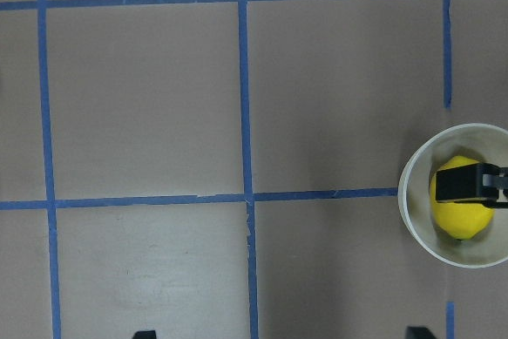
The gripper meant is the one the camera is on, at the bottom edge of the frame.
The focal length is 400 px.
How far does the hand need to go straight ahead to be even with the bowl at (415, 234)?
Options: 10.1 inches | 2.5 inches | 5.0 inches | 1.2 inches

10.1 inches

How far does the hand need to go straight ahead to be even with the lemon at (458, 212)?
Options: 11.0 inches | 7.3 inches | 16.5 inches | 4.8 inches

11.0 inches

The gripper needs to line up with the bowl at (415, 234); what side-to-side move does that take?
Options: left: 6.2 inches | right: 6.2 inches

right: 6.2 inches

How far do the fingertips need to slide left or right to match up with the lemon at (458, 212)?
Options: right: 8.4 inches | left: 8.4 inches

right: 8.4 inches

Quick one: in the hand's frame, is the lemon at (458, 212) up or down from the tool line, and how far?

up: 0.2 inches

